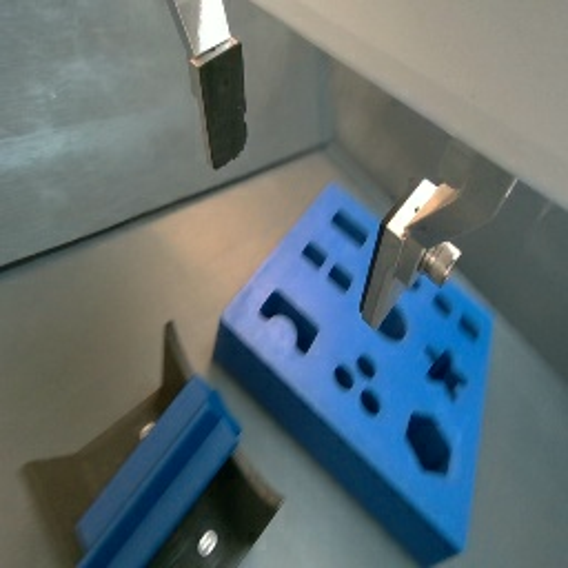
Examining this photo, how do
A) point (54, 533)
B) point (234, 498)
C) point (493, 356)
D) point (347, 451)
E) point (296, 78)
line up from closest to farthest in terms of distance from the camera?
1. point (54, 533)
2. point (234, 498)
3. point (347, 451)
4. point (493, 356)
5. point (296, 78)

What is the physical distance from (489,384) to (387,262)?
0.386 m

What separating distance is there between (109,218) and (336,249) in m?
0.242

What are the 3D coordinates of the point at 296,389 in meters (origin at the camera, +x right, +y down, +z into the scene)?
(0.015, 0.063, 0.278)

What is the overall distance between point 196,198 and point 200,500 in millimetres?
270

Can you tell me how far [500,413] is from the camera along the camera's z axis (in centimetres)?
39.8

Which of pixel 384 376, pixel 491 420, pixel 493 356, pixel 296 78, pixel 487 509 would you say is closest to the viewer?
pixel 384 376

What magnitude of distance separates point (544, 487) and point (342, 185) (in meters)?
0.377

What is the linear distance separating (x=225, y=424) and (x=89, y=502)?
0.110 m

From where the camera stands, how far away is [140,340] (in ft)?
1.031

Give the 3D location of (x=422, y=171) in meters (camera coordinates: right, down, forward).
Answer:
(0.218, -0.126, 0.519)

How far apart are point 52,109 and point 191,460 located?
0.288 metres

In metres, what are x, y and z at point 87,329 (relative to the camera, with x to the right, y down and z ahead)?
(-0.168, 0.030, 0.304)

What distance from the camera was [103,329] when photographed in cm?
30.8

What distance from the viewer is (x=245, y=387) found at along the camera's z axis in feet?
1.040

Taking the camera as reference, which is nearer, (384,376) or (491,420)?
(384,376)

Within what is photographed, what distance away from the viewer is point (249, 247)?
415 mm

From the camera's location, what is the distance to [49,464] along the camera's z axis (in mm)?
224

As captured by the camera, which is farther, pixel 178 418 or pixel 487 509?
pixel 487 509

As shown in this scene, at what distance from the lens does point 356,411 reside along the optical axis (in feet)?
0.927

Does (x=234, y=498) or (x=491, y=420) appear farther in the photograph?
(x=491, y=420)

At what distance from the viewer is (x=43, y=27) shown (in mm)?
323

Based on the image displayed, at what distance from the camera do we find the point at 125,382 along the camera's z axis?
291mm
